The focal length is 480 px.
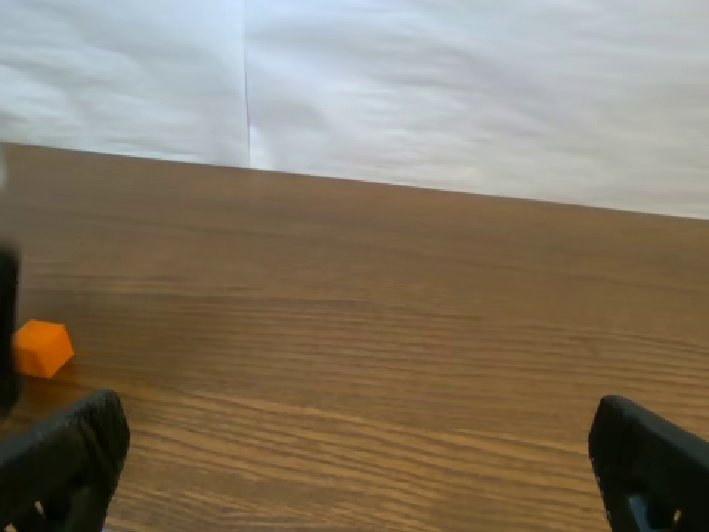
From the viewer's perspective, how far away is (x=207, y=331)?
1.210 feet

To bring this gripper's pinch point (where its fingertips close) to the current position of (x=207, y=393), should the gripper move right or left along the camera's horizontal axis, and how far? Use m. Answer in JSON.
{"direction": "left", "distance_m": 0.098}

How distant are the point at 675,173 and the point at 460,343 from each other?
0.39 m

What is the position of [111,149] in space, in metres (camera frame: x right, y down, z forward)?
(-0.333, -0.159, 0.662)

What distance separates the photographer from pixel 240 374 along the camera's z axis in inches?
13.15

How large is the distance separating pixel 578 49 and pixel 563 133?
91 mm

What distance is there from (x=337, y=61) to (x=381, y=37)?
0.06 m

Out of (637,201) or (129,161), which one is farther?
(129,161)

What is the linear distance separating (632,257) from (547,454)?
0.30 metres

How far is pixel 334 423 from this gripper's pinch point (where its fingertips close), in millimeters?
218

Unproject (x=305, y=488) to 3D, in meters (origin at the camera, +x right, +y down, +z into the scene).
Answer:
(-0.027, 0.123, 0.265)

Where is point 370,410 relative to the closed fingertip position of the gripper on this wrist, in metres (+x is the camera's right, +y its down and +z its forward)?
(0.009, 0.064, 0.217)

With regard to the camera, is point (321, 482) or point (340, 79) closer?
point (321, 482)

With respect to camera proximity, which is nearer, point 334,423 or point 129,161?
point 334,423

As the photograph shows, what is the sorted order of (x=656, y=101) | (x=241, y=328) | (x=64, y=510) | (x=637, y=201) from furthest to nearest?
1. (x=637, y=201)
2. (x=656, y=101)
3. (x=241, y=328)
4. (x=64, y=510)

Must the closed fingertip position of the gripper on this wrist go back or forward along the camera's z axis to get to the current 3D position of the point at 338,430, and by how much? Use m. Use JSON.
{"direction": "forward", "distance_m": 0.202}

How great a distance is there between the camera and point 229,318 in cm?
38.4

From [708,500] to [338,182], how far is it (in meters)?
0.57

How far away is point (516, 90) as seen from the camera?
54.1cm

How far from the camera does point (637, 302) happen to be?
1.423 ft

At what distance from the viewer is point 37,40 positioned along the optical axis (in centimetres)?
59.4

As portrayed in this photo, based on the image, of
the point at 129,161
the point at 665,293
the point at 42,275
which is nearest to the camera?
the point at 42,275

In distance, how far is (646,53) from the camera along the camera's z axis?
501mm

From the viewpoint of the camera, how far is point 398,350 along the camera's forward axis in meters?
0.36

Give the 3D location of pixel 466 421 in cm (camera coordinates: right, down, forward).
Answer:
(7.2, 10.1, 31.1)

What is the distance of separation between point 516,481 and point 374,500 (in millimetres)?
84

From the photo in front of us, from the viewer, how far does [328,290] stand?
16.60 inches
